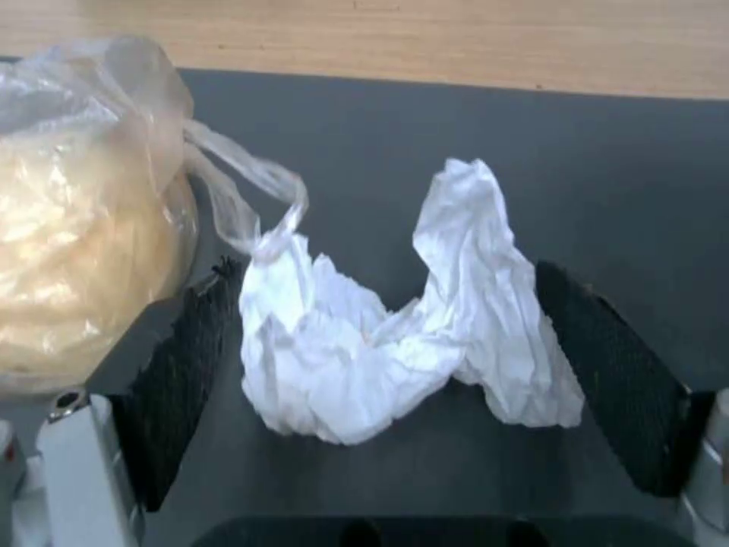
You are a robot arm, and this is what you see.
[request] Could you estimate how far the surface at (x=394, y=190) is from the camera? Measure in centimetres.
[reply] 17.4
[request] From this vantage point, how far off is the surface at (x=644, y=86)? Measure in centimetres.
[reply] 21.5
[request] Checking: how far is the surface at (x=394, y=190) from the surface at (x=72, y=374)? Measure in centimetres.
[reply] 13.3
[request] Estimate the distance between the camera and the surface at (x=72, y=374). Measure in centimetres.
[reply] 11.4
[request] Depth reading at the surface at (x=461, y=147)? Measure in centimetres.
[reply] 19.0
[request] depth of the surface at (x=87, y=27)
Measure in centimetres.
[reply] 28.6
[request] Next: the surface at (x=398, y=67) or the surface at (x=608, y=325), which is closer to the camera?
[reply] surface at (x=608, y=325)
